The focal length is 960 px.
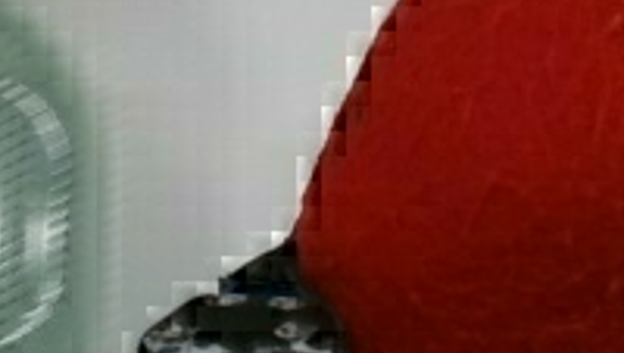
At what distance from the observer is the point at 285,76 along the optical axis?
1.492ft

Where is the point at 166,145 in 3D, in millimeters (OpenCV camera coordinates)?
(-69, -15, 455)

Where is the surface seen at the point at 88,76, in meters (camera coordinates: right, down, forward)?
(-0.105, -0.047, 0.449)

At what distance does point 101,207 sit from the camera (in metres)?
0.456

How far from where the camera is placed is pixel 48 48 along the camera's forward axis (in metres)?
0.447

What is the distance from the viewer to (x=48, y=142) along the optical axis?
0.451 meters

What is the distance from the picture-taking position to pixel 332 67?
0.456 meters

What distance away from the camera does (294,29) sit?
1.487ft

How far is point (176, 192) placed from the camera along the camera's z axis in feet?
1.503

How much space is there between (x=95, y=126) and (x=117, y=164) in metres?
0.020

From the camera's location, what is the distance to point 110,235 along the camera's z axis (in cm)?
45.8

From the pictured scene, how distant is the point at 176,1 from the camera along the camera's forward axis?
0.448m

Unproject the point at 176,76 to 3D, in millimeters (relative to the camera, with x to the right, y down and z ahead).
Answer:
(-64, -47, 452)
